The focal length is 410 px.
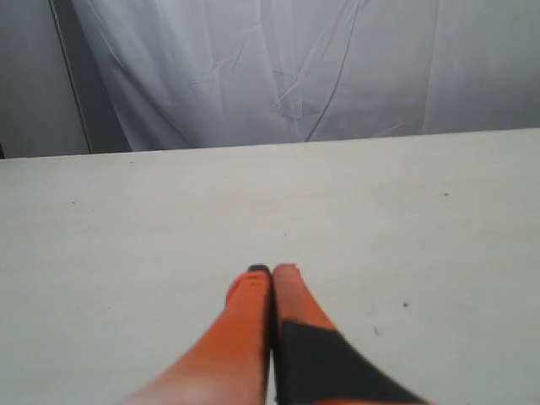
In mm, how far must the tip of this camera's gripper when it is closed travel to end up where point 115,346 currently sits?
282

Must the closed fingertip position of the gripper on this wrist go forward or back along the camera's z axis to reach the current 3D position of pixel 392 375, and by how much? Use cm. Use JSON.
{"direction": "forward", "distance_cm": 19.6}

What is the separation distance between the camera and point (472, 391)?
30.2 cm

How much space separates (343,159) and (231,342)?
594 millimetres

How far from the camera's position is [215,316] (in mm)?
372

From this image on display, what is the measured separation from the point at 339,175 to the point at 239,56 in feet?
1.144

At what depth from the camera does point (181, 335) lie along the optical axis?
0.355m

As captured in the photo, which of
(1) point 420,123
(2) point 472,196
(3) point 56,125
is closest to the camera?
(2) point 472,196

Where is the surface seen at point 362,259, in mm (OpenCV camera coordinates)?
(98, 79, 436)

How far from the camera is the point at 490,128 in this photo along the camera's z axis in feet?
2.802

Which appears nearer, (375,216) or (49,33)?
(375,216)

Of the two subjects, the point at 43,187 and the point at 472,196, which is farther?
the point at 43,187

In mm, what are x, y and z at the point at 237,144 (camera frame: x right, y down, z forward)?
(-68, -85, 904)

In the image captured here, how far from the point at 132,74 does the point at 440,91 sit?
0.620 metres

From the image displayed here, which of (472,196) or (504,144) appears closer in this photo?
(472,196)

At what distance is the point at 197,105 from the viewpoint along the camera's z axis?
86.5 cm

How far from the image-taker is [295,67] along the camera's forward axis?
81.3cm

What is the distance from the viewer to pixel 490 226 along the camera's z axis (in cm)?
48.0

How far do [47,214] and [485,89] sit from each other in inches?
31.02

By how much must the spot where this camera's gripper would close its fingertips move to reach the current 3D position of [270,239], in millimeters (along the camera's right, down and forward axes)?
(1, 31, 354)

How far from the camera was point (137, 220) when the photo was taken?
0.518 m

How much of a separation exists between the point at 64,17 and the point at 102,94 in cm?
17.7

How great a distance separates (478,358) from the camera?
327 mm

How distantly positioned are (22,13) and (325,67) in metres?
0.635

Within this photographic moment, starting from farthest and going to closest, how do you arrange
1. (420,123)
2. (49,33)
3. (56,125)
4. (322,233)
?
(56,125), (49,33), (420,123), (322,233)

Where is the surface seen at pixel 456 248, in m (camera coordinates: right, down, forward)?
(0.201, 0.069, 0.448)

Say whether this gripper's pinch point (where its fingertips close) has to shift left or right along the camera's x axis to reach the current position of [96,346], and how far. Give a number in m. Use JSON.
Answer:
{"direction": "left", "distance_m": 0.145}
